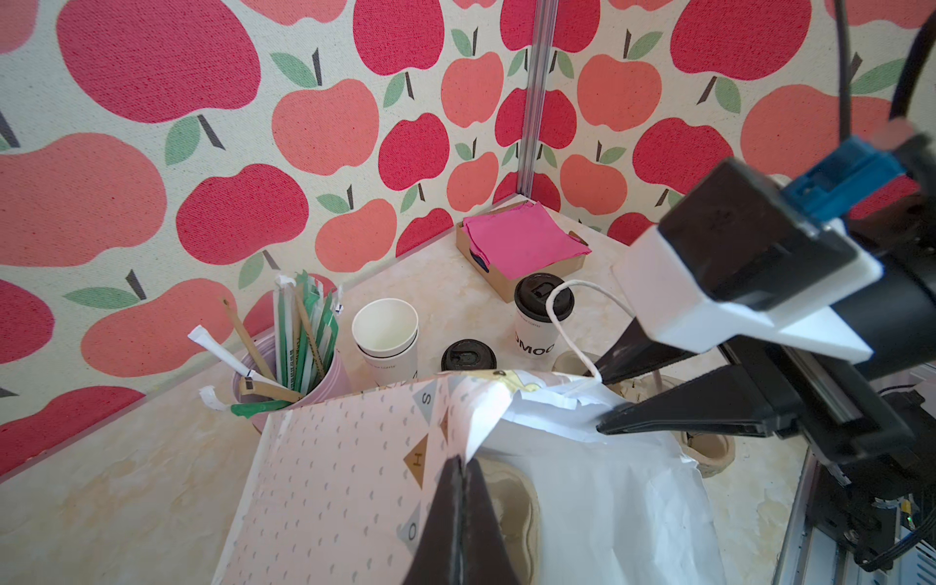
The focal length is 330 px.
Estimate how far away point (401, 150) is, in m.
0.669
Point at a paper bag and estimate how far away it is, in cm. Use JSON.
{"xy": [344, 471], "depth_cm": 16.2}
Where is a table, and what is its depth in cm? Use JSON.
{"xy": [127, 486], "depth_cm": 41.9}
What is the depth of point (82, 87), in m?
0.354
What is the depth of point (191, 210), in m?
0.469
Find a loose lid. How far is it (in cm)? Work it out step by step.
Position in the image: (469, 354)
Edges: (443, 355), (494, 353)
Apparent span = sqrt((494 - 443)**2 + (355 - 353)**2) = 51 px
Actual span ~ 8.2 cm
Depth = focal length * actual span / apparent span = 330 * 8.2 / 51 = 53.1 cm
